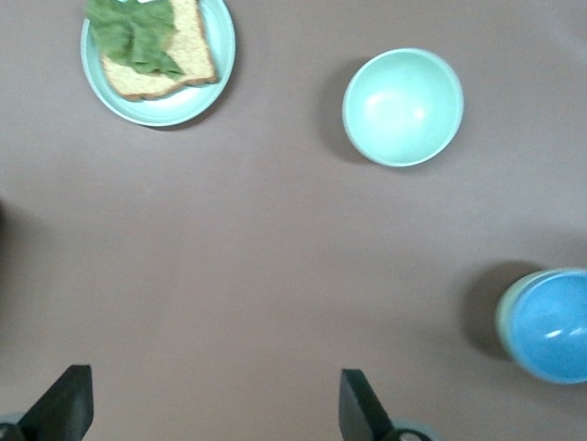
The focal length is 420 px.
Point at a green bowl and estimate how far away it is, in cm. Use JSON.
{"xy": [507, 314], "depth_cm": 50.8}
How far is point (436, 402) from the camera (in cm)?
58.3
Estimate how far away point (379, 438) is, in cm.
11.2
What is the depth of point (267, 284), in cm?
58.6
